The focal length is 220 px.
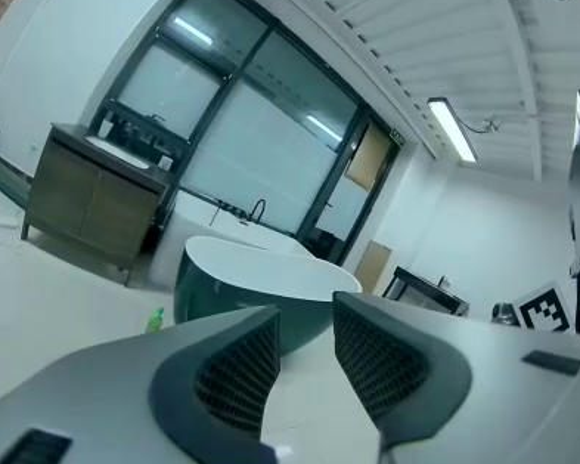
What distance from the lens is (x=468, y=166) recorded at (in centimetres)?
272.6

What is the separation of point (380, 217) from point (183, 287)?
2.598 m

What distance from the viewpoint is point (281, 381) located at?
4.204ft

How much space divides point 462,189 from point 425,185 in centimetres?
57.0

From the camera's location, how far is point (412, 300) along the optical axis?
9.699 feet

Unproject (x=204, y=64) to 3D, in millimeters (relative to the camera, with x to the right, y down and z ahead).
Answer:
(-822, -1494, 1634)

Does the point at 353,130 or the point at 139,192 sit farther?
the point at 353,130

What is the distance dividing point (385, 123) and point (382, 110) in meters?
0.287

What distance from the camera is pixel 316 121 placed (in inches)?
93.47

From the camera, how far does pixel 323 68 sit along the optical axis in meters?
2.093

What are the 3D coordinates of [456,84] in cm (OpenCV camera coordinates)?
(171.1, -144.4, 161.2)

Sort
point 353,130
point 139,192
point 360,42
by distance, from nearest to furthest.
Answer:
point 139,192
point 360,42
point 353,130

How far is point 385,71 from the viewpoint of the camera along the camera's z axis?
198.3 cm

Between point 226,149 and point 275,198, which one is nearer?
point 226,149

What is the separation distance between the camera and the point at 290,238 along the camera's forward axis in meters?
2.651

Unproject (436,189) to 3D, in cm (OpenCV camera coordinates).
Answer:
(222.1, -57.8, 296.1)

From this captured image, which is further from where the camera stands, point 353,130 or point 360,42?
point 353,130

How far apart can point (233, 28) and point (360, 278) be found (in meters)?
3.432

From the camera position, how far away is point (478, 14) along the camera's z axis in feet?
2.638

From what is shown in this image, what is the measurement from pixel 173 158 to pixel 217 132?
1.624 feet

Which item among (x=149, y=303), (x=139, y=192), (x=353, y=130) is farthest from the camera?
(x=353, y=130)

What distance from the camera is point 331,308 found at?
4.352ft

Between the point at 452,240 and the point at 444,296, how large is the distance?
940 millimetres
